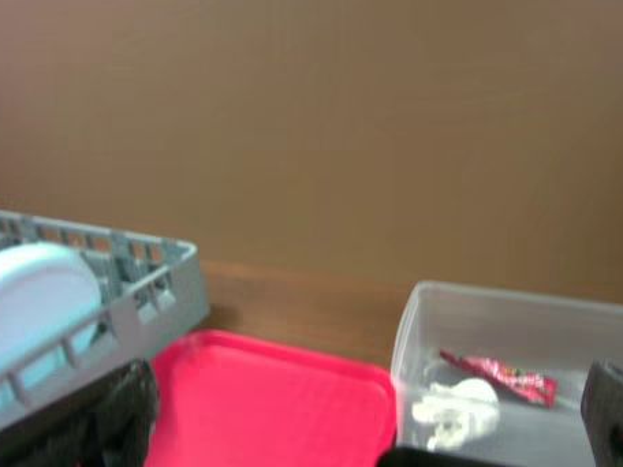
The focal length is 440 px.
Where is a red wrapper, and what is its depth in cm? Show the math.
Pixel: (533, 385)
Edge pixels: (441, 357), (555, 395)
Span in pixels = sqrt((555 - 441)**2 + (395 - 357)**2) = 120 px
True span ~ 13.0 cm
Distance from the camera = focal length * true span / span in pixels = 440 * 13.0 / 120 = 47.7 cm
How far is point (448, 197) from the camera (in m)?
0.652
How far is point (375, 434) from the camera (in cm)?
44.4
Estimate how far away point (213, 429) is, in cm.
44.4
